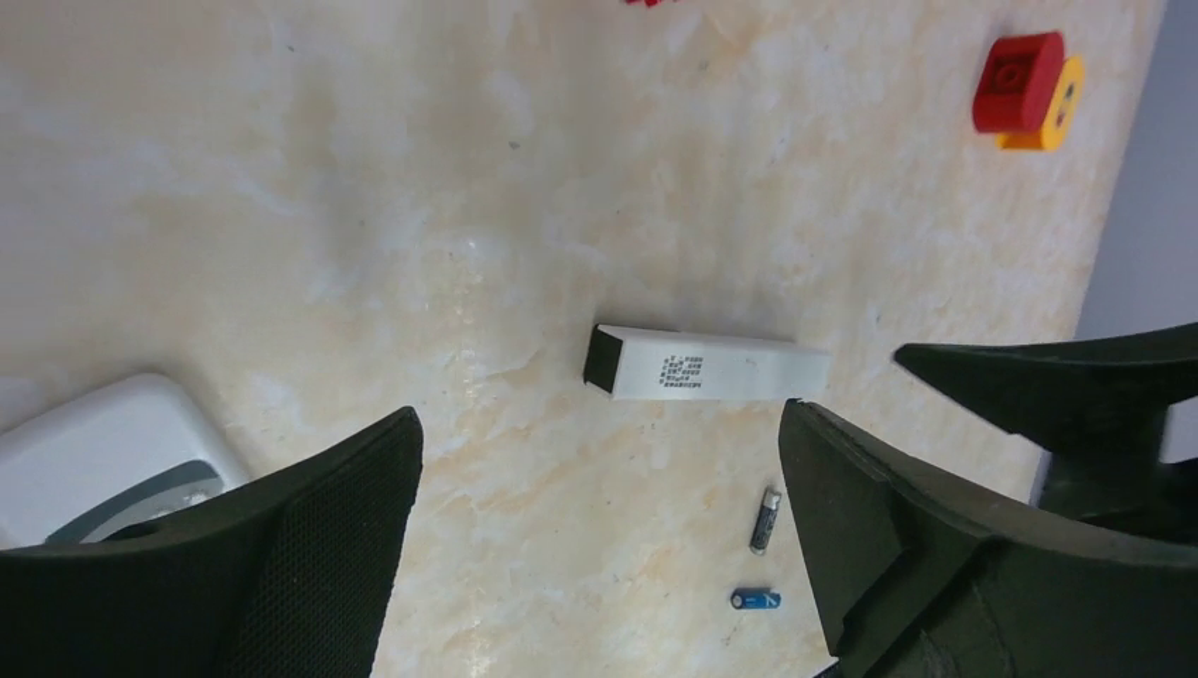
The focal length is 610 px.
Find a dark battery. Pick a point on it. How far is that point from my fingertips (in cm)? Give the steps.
Where the fingertips would meet: at (609, 418), depth ~ 14.9 cm
Dark battery: at (772, 500), depth ~ 38.3 cm
Forward = object depth - fingertip depth = 38.3 - 14.9 = 23.4 cm
Right of the fingertips ~ 10.2 cm
Down from the fingertips ~ 8.2 cm
Total distance = sqrt(forward**2 + right**2 + down**2) = sqrt(23.4**2 + 10.2**2 + 8.2**2) = 26.8 cm
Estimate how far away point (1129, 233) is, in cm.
62.8
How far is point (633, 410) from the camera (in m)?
0.305
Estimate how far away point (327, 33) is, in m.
0.189
